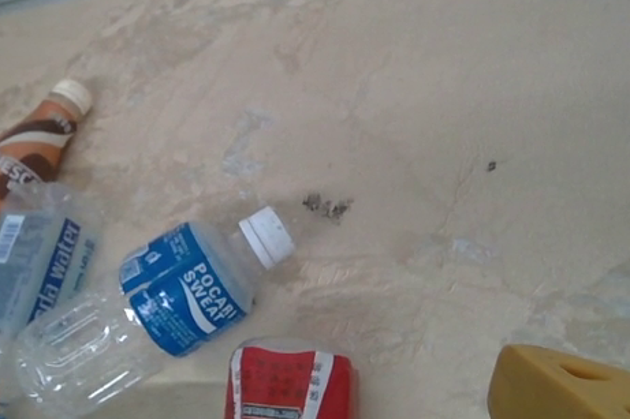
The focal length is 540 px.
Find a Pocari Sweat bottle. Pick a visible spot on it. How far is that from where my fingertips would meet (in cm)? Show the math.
Where the fingertips would meet: at (239, 369), depth ≈ 9.4 cm
Pocari Sweat bottle: at (189, 284), depth ≈ 27.3 cm
Forward = object depth − fingertip depth = 27.3 − 9.4 = 17.9 cm
Right of the fingertips ≈ -2.4 cm
Down from the fingertips ≈ 2.1 cm
Total distance = √(forward² + right² + down²) = √(17.9² + (-2.4)² + 2.1²) = 18.2 cm
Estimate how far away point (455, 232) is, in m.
0.30
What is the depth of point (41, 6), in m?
0.58
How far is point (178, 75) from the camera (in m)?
0.45
